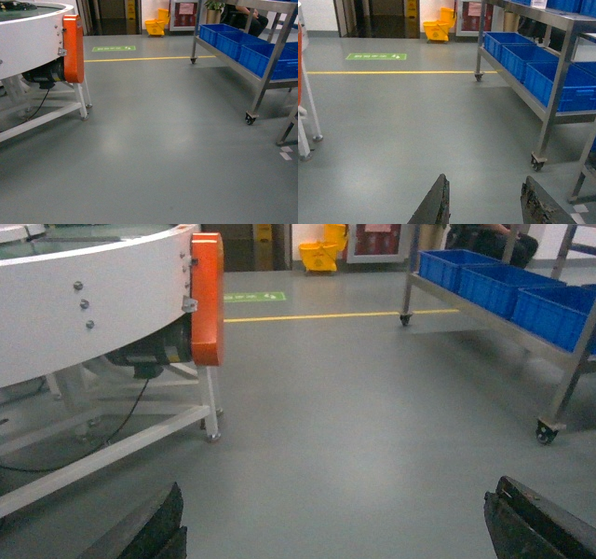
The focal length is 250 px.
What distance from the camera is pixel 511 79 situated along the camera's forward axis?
6.137 feet

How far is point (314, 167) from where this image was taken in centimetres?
153.9

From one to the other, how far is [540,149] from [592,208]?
405mm

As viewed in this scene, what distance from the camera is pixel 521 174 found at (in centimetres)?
152.8

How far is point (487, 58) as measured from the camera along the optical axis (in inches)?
94.82

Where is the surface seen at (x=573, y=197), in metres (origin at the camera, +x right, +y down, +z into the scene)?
(0.672, 0.455, 1.311)

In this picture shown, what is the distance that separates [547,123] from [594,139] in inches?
11.49

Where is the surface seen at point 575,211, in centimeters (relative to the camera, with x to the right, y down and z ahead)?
(67.6, 52.5, 129.0)

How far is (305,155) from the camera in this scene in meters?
1.58

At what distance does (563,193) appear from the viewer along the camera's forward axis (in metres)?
1.40

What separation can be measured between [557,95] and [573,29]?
336 millimetres

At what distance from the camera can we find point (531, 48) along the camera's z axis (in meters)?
2.17

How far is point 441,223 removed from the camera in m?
0.08

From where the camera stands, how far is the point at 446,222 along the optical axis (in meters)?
0.10

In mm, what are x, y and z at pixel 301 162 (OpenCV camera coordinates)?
(-891, 309, 1583)

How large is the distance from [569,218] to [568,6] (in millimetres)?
1807
